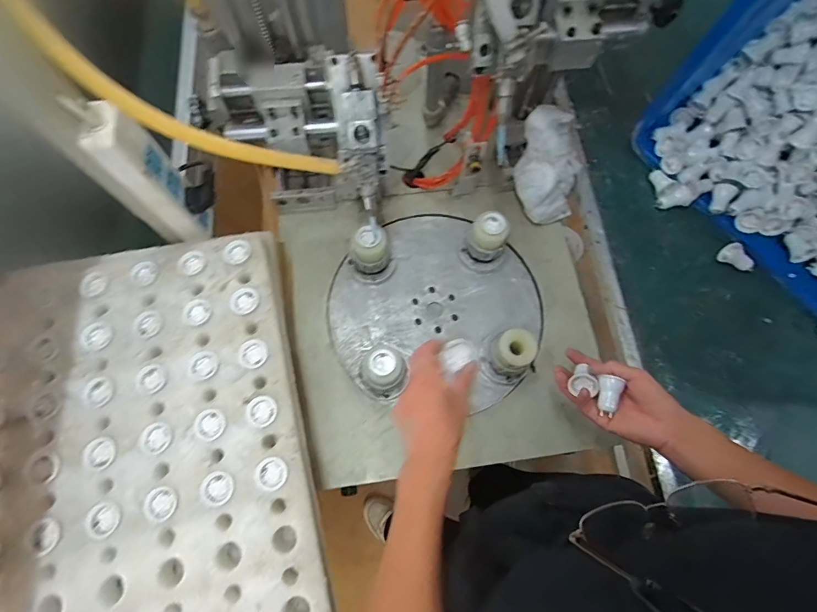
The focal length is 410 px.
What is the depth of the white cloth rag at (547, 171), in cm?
68.2
